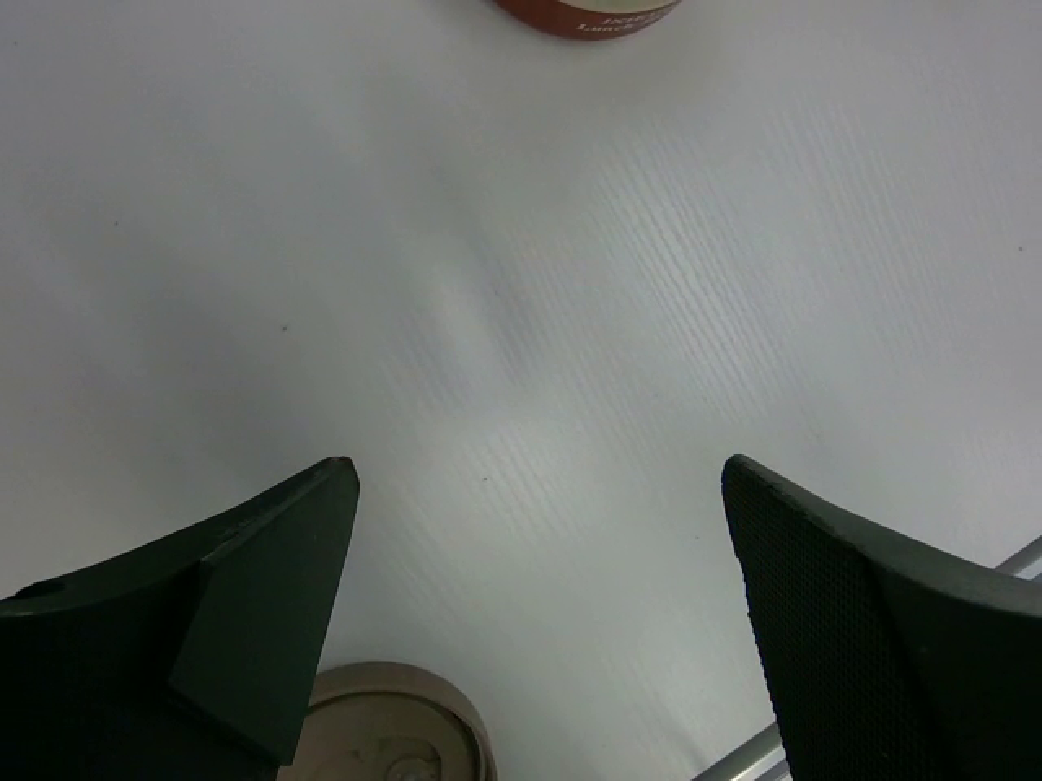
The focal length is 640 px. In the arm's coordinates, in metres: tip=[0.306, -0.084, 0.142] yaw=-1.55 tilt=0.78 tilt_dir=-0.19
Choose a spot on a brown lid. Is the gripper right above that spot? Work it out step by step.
Brown lid: at (385, 723)
Spot straight below the gripper: (477, 402)
Offset right in the image: about -0.044 m
Offset up in the image: about -0.142 m
Image right, in the arm's axes = (cos(yaw), sin(yaw)) = (cos(-1.55), sin(-1.55)) = (0.021, -1.000)
Image up, in the arm's axes = (-sin(yaw), cos(yaw)) = (1.000, 0.021)
Move = offset right * image right + offset up * image up = -0.044 * (0.021, -1.000) + (-0.142) * (1.000, 0.021) = (-0.143, 0.041) m
Target = tip + move = (0.306, -0.084) + (-0.143, 0.041) = (0.163, -0.043) m
Distance to move = sqrt((-0.143)^2 + 0.041^2) = 0.149 m
Lined up (within 0.02 m)? 0.149 >= 0.02, so no
